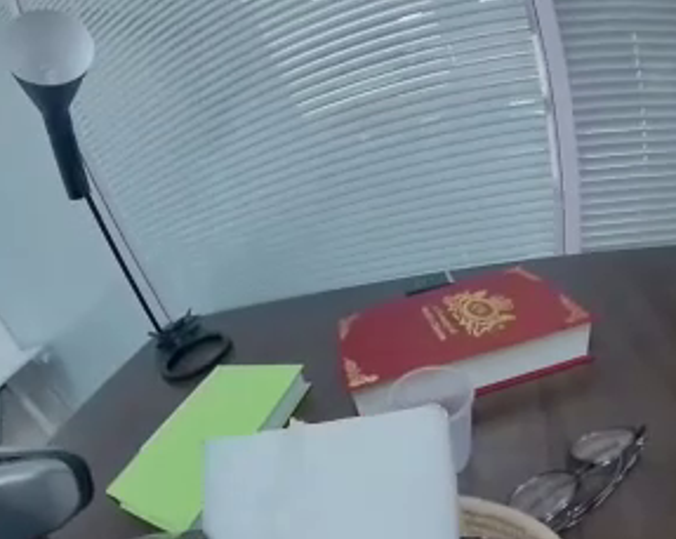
The spot at [418, 377] is at a depth of 286 millimeters.
Measured in 3D, the distance from the spot at [356, 144] to the spot at [199, 114] is 343 millimeters.
In this image, the depth of the spot at [356, 144] is roughly 695 millimeters.
The range from the camera to the spot at [217, 321] is 769 millimeters.
The spot at [199, 114] appears at a camera distance of 737 millimeters.
Comparing the spot at [121, 156] with the spot at [307, 490], the nearer to the camera is the spot at [307, 490].
The real-world distance between the spot at [217, 321] and the spot at [121, 156] is approximately 485 millimeters.
The camera depth at the spot at [274, 168] is 749 millimeters.
